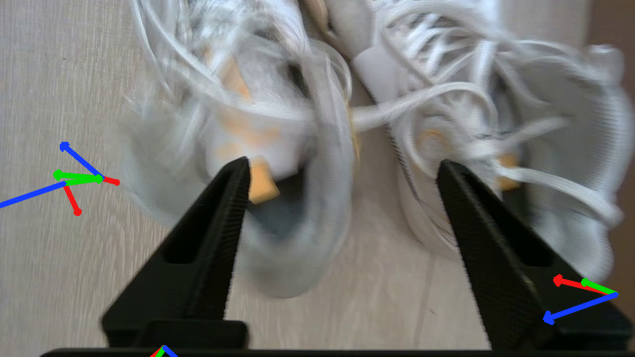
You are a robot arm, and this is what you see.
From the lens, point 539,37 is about 21 centimetres away.
